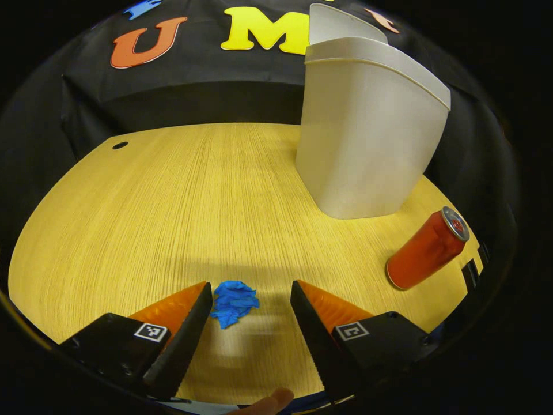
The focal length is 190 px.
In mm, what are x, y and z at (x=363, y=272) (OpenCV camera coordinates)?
(103, 83, 185)

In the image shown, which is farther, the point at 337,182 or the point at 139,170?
the point at 139,170

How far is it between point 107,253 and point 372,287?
1.046ft

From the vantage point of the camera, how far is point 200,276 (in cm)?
15.8

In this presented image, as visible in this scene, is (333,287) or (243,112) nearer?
(333,287)

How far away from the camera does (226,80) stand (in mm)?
411

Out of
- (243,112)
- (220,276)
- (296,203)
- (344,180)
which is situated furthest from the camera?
(243,112)

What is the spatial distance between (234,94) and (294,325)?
0.628 meters

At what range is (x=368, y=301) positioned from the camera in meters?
0.157

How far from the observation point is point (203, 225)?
0.208m

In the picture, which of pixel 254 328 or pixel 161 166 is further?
pixel 161 166

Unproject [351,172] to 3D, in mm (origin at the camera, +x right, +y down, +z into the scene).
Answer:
(87, -46, 197)

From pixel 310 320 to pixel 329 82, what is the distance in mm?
258

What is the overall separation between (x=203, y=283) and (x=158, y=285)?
0.193 feet

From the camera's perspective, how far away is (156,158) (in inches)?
12.60

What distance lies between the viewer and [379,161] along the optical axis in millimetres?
184

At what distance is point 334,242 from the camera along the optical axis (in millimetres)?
215

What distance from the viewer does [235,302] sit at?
139 millimetres

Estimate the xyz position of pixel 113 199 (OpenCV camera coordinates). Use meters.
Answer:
(-0.264, -0.019, 0.215)

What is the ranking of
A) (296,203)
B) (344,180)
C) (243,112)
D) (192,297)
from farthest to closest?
1. (243,112)
2. (296,203)
3. (344,180)
4. (192,297)

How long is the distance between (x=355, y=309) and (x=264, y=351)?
89mm

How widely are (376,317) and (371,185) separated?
0.180m

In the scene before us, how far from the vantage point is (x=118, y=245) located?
0.160 m
